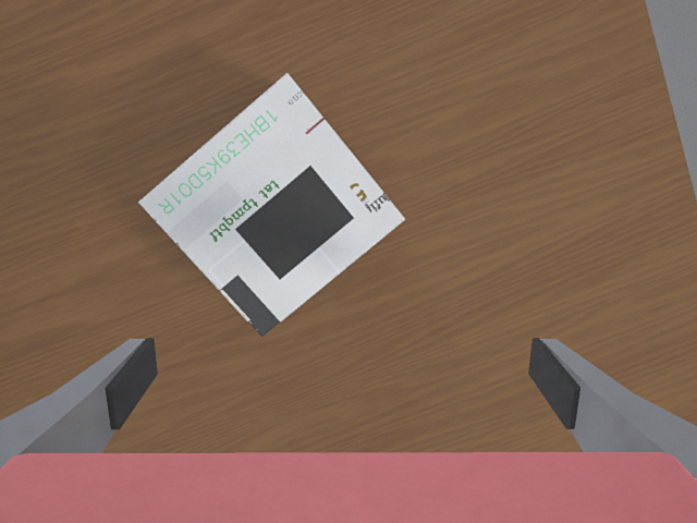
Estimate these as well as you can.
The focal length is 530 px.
To aim the arm at the surface at (295, 451), jog it 25 millimetres left and 106 millimetres down.
Getting the TCP in line with the box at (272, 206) takes 26 millimetres left and 29 millimetres up.
The horizontal offset in the image from the tool tip to the surface at (384, 248) is 20 millimetres right.
The fingertips would come level with the box after a forward move of 61 millimetres.
